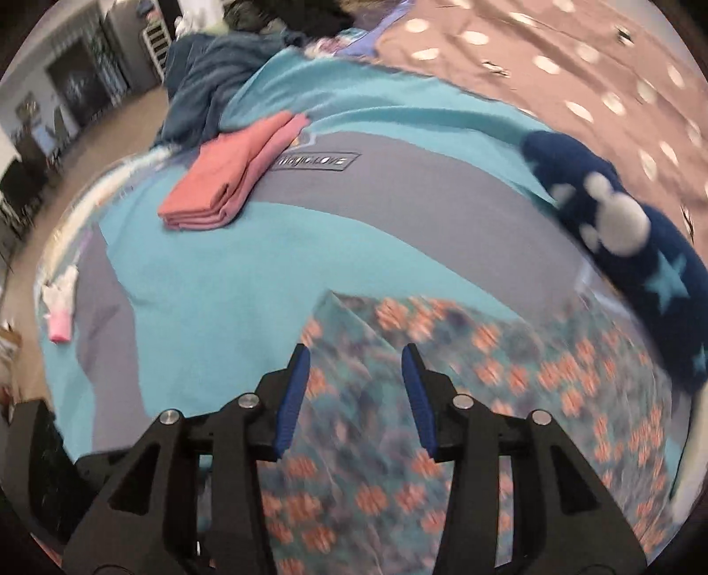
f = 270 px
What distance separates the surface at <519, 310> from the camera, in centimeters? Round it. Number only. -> 17
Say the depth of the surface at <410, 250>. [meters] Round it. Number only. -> 0.21
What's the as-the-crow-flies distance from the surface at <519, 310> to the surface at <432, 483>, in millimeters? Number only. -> 134
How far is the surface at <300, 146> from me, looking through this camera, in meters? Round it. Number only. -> 0.39
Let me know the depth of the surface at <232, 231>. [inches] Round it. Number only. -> 13
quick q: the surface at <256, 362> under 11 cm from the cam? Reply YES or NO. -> NO
